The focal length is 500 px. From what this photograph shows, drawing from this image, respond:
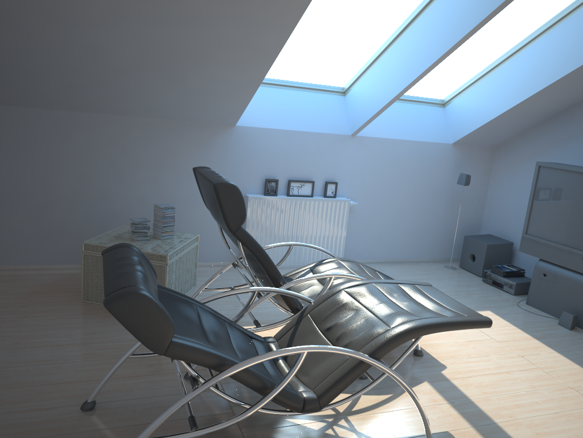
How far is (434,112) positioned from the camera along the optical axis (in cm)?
622

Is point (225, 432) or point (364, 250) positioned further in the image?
point (364, 250)

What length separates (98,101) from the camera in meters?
4.47

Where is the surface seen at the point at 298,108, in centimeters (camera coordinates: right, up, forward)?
(7, 120, 550)

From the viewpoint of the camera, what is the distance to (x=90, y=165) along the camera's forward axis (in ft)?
15.6

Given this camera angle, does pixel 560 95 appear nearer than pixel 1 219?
No

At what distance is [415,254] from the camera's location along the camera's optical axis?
6.35m

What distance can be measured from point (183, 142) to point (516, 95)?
3.45 metres

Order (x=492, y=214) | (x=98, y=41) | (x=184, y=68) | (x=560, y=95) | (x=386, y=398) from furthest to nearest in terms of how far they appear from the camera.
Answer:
(x=492, y=214) > (x=560, y=95) > (x=184, y=68) > (x=98, y=41) > (x=386, y=398)

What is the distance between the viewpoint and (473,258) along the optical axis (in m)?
6.38

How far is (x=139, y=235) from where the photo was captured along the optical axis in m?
4.25

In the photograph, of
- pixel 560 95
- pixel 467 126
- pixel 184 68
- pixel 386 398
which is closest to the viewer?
pixel 386 398

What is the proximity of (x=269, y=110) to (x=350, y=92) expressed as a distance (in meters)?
0.99

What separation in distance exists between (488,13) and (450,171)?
9.06 ft

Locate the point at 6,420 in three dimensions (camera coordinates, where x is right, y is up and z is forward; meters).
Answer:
(-1.48, -1.04, 2.62)

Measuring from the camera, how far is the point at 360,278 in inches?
136

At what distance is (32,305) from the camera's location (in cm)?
400

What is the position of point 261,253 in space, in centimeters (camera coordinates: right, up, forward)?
(-19, -22, 322)

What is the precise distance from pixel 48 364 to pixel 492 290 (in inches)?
175

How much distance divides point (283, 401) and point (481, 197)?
16.3 feet

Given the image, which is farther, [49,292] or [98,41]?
[49,292]

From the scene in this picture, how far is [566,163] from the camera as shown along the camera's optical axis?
5.44 m

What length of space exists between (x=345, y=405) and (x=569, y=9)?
408cm
